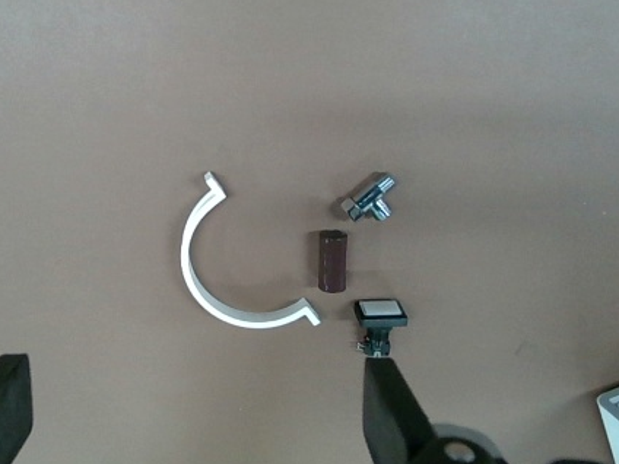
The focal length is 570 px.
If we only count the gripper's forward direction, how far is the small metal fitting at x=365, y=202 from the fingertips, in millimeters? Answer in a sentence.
Along the tool axis, the small metal fitting at x=365, y=202 sits beyond the tool tip by 417 mm.
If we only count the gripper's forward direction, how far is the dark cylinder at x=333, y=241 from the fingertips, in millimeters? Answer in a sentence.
Along the tool axis, the dark cylinder at x=333, y=241 sits beyond the tool tip by 416 mm.
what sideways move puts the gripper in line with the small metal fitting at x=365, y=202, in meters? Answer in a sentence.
Measured left/right from the fingertips, the small metal fitting at x=365, y=202 sits 0.146 m right.
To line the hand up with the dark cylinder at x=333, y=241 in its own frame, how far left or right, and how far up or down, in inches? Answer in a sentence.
To center the dark cylinder at x=333, y=241 on the tool axis, the gripper moves 4.5 in right and 1.7 in down.
